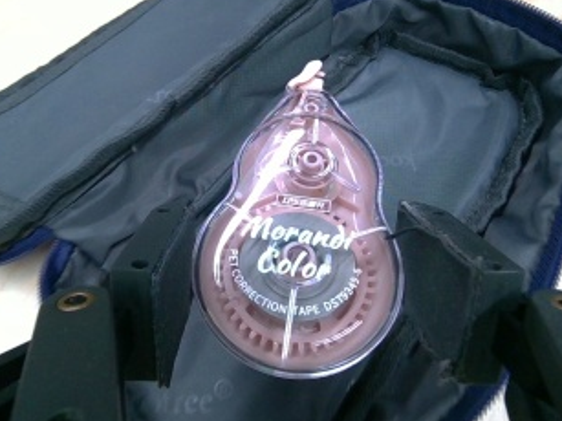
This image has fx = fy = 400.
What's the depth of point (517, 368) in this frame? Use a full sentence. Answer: Relative to the camera, point (517, 368) sits at a depth of 0.069 m.
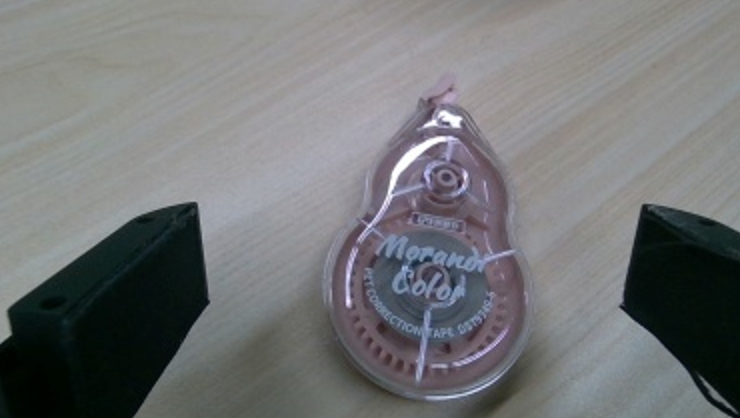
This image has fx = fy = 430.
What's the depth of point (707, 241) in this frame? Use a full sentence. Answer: Relative to the camera, point (707, 241) sits at a depth of 0.071 m.
